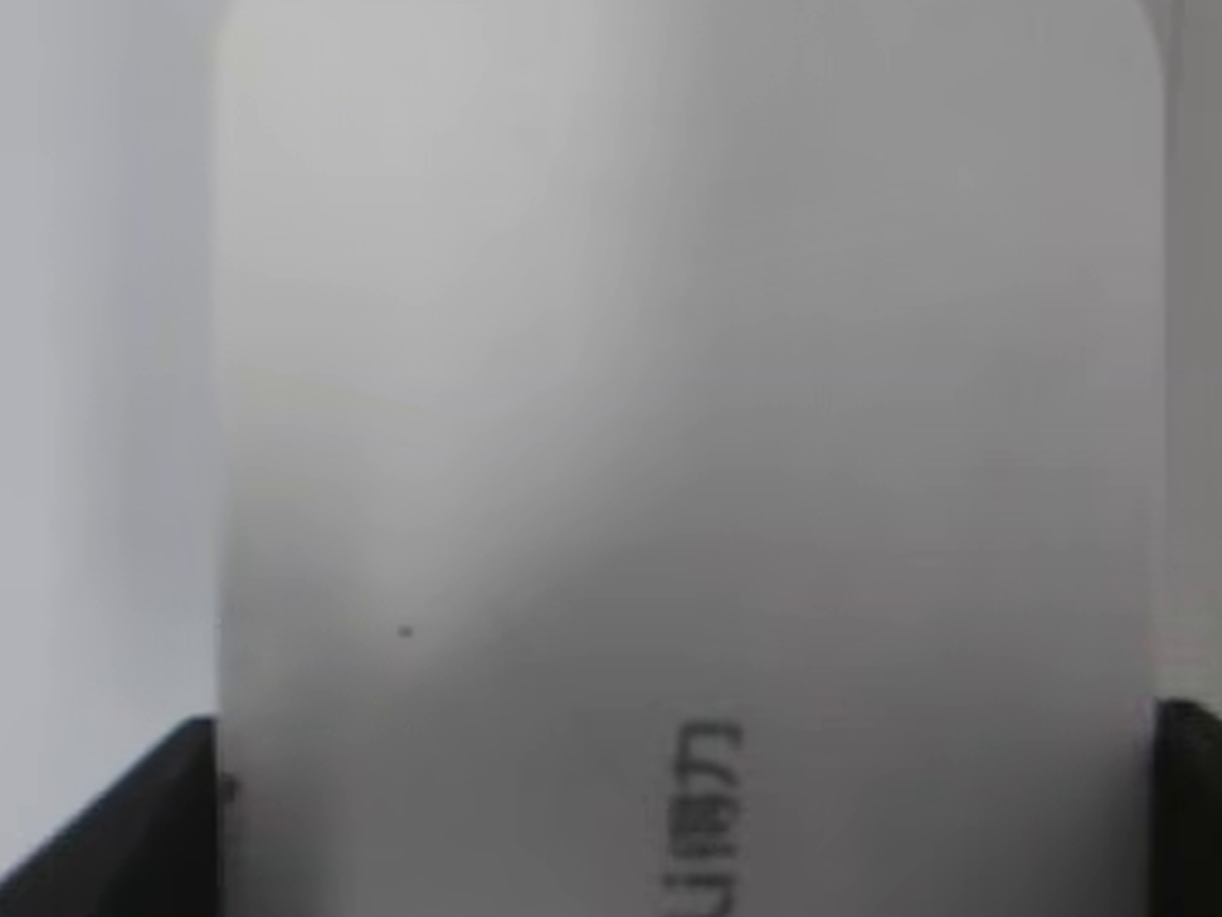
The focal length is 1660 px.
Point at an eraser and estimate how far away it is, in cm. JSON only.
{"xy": [677, 402], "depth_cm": 10.9}
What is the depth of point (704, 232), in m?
0.109
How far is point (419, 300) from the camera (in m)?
0.107
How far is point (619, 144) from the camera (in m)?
0.109
